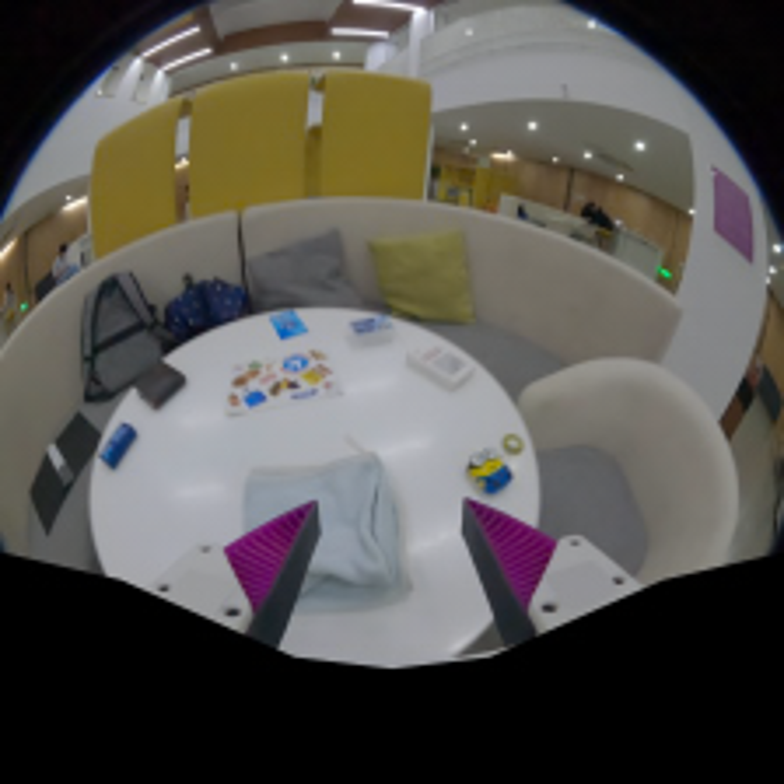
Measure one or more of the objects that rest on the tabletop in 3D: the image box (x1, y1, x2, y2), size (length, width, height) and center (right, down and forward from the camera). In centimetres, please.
- blue yellow package: [466, 448, 511, 494], [6.2, 5.0, 2.8], [13.5, 11.7, 41.0] cm

